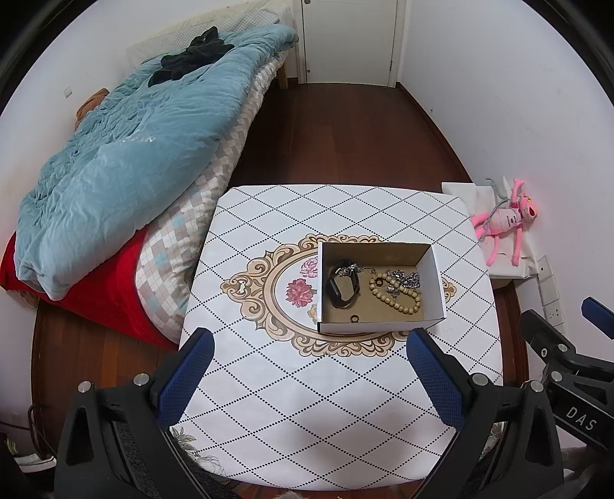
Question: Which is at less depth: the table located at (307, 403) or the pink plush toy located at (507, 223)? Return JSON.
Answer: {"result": "table"}

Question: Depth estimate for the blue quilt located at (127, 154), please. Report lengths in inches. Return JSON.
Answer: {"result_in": 13.6}

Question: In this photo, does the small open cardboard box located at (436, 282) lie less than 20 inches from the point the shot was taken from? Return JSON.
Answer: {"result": true}

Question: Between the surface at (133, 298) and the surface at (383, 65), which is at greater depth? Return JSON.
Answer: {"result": "surface at (383, 65)"}

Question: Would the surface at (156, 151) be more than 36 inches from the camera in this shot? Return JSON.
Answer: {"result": false}

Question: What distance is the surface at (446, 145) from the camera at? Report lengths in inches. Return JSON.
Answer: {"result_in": 46.6}

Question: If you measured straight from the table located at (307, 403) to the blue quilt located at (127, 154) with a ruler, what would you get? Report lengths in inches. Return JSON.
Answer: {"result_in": 22.7}

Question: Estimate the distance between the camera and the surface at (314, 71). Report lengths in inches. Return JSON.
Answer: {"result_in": 64.9}

